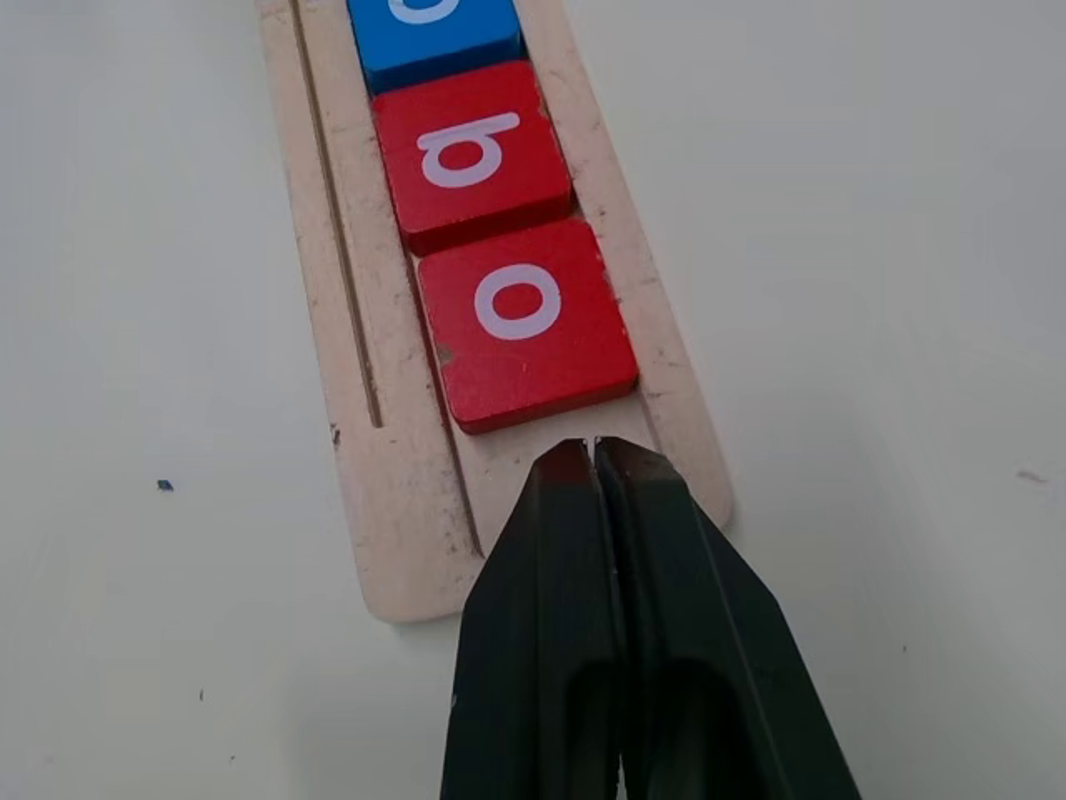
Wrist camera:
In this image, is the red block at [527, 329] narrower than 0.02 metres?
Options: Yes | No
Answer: No
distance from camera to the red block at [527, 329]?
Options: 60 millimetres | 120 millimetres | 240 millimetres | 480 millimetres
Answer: 120 millimetres
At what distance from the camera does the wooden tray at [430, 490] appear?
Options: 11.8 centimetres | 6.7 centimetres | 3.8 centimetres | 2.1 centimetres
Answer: 11.8 centimetres
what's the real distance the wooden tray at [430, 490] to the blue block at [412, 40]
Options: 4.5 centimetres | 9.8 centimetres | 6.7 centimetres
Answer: 9.8 centimetres
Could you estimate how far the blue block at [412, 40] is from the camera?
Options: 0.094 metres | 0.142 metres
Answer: 0.142 metres
